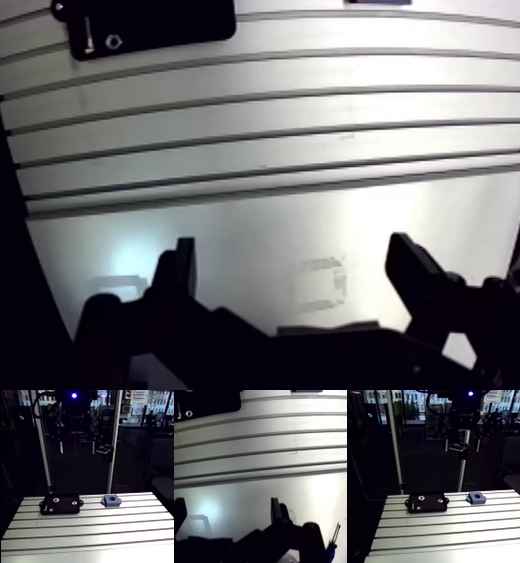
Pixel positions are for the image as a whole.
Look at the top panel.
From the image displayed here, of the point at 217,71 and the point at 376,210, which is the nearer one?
the point at 217,71

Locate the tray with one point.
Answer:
(149, 21)

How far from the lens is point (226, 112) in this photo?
1.597ft

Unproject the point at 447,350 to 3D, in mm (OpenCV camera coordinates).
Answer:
(385, 310, 701)

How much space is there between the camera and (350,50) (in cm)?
47.4

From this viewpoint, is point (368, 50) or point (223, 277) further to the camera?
point (223, 277)

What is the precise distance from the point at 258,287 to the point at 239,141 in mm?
224

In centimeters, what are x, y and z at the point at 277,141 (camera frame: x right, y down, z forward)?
(2.3, -6.8, 50.8)

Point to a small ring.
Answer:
[114,43]

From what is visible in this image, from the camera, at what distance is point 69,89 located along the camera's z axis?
0.451m

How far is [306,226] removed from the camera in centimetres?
55.3

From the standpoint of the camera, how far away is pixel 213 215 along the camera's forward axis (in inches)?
20.88

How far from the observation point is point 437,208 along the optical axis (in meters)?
0.565

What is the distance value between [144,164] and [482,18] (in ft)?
1.708

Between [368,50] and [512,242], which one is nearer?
[368,50]

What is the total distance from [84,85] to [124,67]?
0.057 meters

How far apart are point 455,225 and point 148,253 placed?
1.545ft

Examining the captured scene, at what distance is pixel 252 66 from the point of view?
0.466 meters

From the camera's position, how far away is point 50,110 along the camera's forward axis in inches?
18.03
